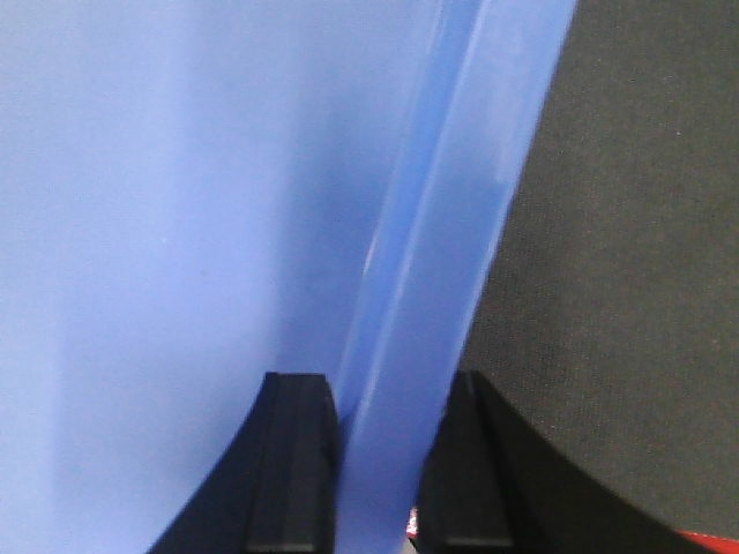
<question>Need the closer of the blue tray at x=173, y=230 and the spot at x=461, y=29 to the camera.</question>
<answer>the spot at x=461, y=29</answer>
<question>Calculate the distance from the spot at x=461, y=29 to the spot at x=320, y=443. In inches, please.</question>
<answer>~3.8 in</answer>
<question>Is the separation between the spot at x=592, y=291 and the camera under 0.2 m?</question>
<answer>no</answer>
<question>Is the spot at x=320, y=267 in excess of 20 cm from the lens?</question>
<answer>no</answer>
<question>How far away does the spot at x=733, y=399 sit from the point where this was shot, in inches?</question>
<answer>~10.7 in</answer>
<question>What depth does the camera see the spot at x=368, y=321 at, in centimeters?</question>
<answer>~14.7 cm</answer>
